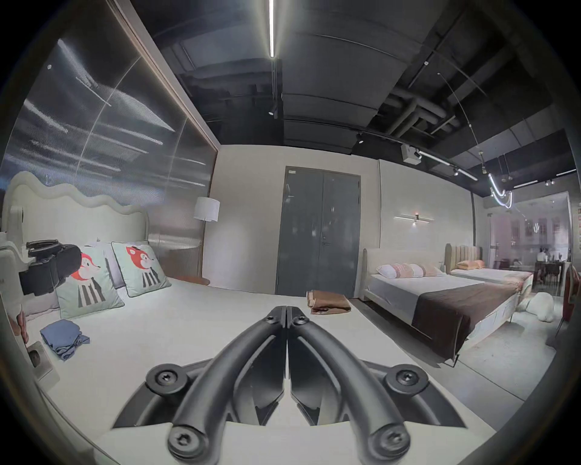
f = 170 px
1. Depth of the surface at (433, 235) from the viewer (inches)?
Looks like 119.3 inches.
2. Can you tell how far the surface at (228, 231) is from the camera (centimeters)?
292.0 centimeters from the camera.
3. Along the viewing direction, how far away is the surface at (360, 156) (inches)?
122.0 inches, roughly.
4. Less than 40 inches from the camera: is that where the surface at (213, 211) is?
no
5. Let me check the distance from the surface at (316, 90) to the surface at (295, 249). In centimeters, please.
245.1 centimeters or so.
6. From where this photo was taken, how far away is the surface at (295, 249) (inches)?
Maybe 116.9 inches.
